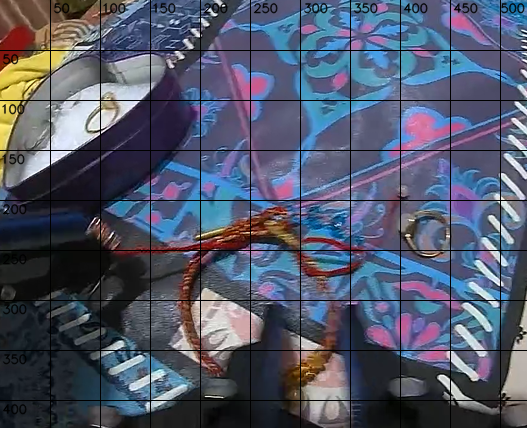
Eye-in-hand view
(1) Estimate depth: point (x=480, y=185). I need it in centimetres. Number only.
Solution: 13.3
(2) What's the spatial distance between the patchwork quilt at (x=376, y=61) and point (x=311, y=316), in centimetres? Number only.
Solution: 12.3
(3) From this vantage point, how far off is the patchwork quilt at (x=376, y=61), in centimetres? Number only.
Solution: 16.2
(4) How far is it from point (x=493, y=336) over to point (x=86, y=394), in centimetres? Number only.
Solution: 14.9
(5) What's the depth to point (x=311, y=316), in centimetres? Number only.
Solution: 12.3
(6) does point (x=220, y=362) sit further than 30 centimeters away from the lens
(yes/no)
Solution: No
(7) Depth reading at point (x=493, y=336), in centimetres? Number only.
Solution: 10.5
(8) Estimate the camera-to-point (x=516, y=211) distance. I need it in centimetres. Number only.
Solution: 12.5
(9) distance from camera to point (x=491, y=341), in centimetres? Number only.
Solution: 10.4
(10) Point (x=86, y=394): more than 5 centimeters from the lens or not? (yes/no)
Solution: Yes
